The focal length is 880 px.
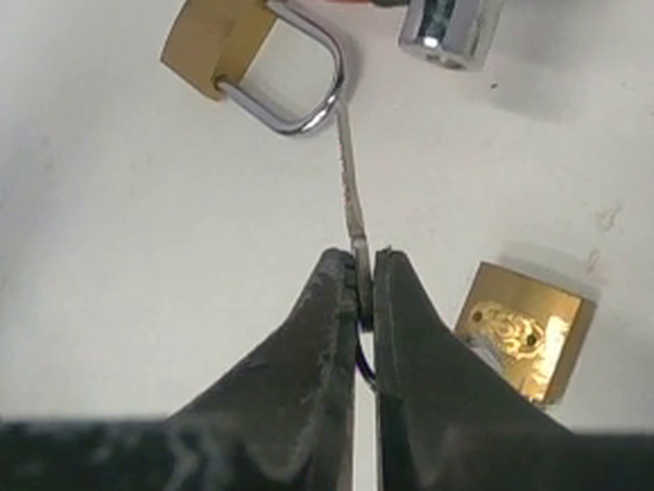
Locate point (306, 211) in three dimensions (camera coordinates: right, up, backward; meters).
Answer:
(-0.007, 0.013, -0.337)

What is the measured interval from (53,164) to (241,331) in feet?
0.63

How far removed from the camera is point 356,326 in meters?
0.11

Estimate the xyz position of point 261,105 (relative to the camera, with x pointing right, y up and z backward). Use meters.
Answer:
(-0.027, 0.059, -0.365)

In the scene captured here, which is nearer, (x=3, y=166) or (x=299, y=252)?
(x=299, y=252)

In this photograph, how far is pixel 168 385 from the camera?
364 millimetres

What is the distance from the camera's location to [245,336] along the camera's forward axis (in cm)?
34.2

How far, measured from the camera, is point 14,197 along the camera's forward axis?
0.50 meters

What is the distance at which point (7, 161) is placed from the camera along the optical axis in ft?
1.69

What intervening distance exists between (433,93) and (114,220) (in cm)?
18.4

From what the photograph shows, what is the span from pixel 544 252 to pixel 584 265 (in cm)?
1.5

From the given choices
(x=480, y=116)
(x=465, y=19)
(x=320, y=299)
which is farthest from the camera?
(x=480, y=116)

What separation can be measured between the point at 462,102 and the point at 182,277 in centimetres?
14.6

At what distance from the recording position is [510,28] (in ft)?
0.96

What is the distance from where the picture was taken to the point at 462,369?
9.5 centimetres

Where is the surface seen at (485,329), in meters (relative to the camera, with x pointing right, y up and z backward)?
(0.046, -0.024, -0.256)

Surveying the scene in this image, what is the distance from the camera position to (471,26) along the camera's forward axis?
231mm

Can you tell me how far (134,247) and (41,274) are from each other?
0.07 meters

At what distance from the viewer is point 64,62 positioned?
50.2 cm

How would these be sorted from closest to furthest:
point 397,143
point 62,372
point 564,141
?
1. point 564,141
2. point 397,143
3. point 62,372

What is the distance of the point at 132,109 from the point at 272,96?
10.3 centimetres

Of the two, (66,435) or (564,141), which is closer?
(66,435)

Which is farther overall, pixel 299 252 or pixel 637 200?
pixel 299 252
